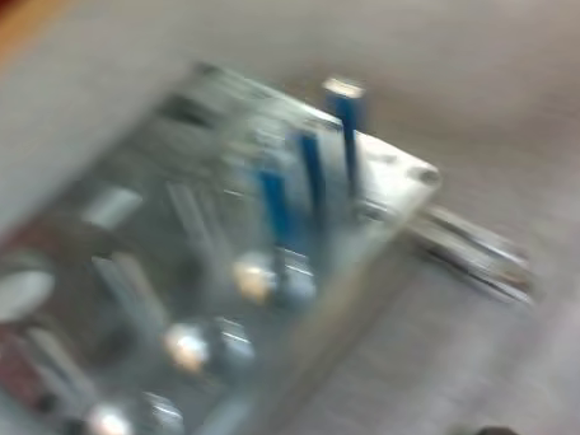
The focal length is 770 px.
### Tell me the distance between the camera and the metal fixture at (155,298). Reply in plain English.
The camera is 381 mm from the metal fixture at (155,298).

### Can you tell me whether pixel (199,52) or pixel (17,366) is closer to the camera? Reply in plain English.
Pixel (17,366), by the look of it.

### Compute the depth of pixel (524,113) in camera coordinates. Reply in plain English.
It's about 490 mm away.

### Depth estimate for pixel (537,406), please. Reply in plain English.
I'd estimate 376 mm.

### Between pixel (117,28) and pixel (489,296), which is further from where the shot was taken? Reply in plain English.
Pixel (117,28) is further away.

